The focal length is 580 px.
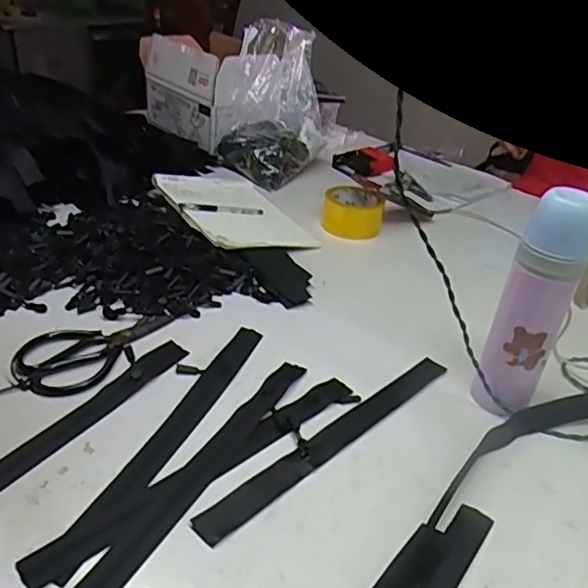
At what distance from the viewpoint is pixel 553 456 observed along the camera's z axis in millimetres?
588

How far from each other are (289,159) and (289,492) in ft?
2.435

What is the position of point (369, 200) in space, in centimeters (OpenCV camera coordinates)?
(13.1, -16.1, 100.2)

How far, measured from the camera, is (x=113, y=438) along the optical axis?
0.551 m

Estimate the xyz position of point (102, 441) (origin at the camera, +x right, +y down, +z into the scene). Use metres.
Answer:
(-0.182, 0.140, 0.550)

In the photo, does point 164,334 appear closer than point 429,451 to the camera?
No

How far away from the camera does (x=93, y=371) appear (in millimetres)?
626

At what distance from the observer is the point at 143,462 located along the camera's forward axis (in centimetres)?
53.3

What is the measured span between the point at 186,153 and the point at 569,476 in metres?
0.901

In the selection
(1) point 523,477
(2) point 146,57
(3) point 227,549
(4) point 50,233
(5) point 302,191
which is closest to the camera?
(3) point 227,549

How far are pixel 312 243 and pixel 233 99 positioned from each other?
40.3cm

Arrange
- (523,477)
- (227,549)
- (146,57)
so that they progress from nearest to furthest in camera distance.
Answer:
(227,549) → (523,477) → (146,57)

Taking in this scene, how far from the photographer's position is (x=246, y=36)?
1.157 meters

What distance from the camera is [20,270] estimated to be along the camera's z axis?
2.461 feet

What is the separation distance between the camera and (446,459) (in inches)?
21.90

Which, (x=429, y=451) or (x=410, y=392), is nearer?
(x=429, y=451)

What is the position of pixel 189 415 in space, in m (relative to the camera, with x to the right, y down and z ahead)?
(-0.105, 0.123, 0.584)

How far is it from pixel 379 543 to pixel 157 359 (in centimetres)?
31.0

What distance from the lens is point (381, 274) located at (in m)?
0.878

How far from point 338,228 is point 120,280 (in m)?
0.379

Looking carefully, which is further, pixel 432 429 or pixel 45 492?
pixel 432 429

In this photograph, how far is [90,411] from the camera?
57.7cm

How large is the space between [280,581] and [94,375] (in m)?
0.302
